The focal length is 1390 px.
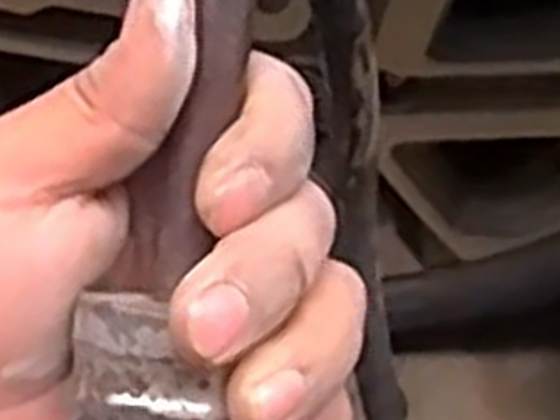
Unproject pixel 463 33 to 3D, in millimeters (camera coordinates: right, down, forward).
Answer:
(108, -104, 826)

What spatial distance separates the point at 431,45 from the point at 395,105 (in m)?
0.075

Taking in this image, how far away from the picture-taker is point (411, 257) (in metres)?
1.060

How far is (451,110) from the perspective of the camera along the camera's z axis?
0.886 m

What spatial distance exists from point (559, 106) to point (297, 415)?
61.4 cm

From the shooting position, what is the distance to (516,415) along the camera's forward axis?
117.7 cm

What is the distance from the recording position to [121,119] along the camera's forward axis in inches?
12.07

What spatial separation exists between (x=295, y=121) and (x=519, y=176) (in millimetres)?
704

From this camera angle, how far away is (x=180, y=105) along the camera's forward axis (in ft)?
1.012

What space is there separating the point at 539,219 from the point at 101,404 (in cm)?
73.2

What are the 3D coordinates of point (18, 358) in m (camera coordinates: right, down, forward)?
(-0.059, 0.033, 0.310)

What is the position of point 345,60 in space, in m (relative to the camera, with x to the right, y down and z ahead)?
(0.028, -0.064, 0.602)

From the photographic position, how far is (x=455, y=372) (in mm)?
1182

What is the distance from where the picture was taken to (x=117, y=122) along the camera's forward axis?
1.007ft

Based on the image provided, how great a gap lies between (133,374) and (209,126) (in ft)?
0.189

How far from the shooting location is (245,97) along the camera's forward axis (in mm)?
314

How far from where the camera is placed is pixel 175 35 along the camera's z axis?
0.302 metres
